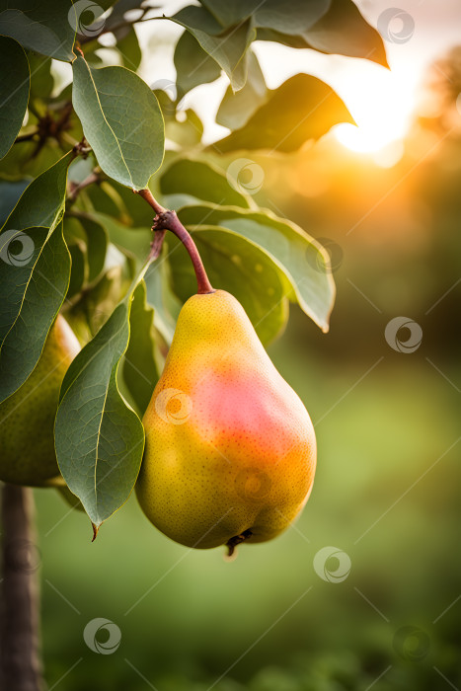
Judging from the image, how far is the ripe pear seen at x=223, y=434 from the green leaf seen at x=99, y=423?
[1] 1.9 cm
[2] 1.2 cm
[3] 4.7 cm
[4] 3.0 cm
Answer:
[3] 4.7 cm
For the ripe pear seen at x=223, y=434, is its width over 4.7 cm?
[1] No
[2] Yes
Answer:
[2] Yes
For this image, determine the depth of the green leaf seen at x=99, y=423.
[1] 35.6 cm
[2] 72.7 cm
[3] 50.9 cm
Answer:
[1] 35.6 cm
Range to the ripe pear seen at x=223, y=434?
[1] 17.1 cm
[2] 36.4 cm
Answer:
[2] 36.4 cm
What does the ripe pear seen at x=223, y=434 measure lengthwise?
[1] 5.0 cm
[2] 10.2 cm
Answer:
[2] 10.2 cm
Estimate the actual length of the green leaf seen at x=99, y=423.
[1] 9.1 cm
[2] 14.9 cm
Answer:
[1] 9.1 cm
